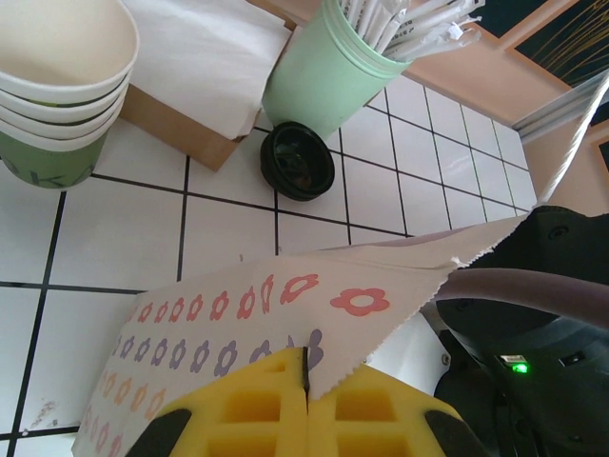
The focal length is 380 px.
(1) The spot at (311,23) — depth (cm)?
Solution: 36.9 cm
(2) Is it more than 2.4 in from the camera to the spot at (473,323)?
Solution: yes
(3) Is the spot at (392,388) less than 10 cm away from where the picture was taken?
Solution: yes
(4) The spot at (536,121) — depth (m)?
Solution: 0.822 m
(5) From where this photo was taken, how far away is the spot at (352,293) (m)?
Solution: 0.099 m
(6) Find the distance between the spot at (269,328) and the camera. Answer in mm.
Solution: 117 mm
